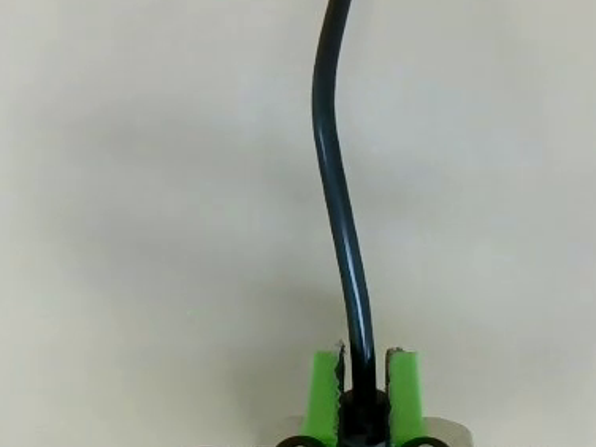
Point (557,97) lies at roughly 21.7 centimeters from the camera.
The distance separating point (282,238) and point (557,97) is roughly 12.7 centimeters.
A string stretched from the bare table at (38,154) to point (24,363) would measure 9.3 centimeters.
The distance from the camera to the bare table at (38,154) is 22.9 centimeters.
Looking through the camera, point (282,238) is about 22.6 centimeters away.
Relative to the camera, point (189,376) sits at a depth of 23.2 centimeters.
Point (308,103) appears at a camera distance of 22.2 centimeters.
